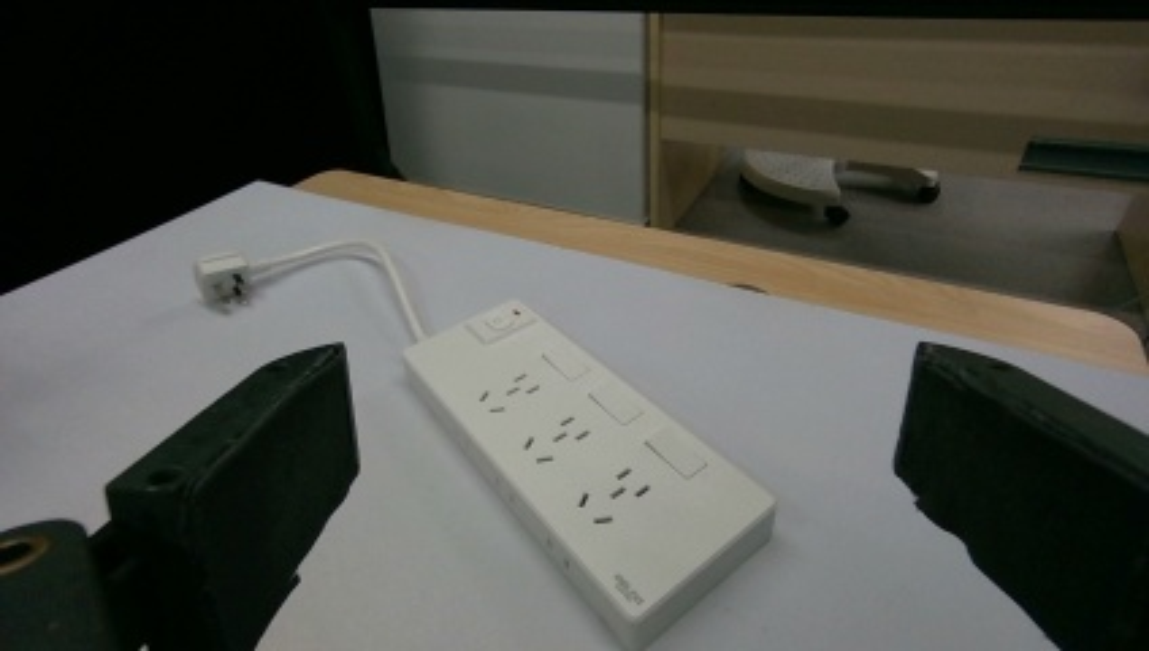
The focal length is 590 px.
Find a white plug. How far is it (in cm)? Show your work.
Location: (220, 269)
Edge pixels: (222, 253), (222, 305)
Apparent size = 305 - 253 = 52 px
Physical size ≈ 4.2 cm
Distance = focal length × physical size / apparent size = 590 × 4.2 / 52 = 47.7 cm
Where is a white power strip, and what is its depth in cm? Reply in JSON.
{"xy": [640, 508], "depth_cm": 25.6}
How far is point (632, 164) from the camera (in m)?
1.578
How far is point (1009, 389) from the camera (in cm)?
7.6
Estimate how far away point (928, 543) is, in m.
0.260
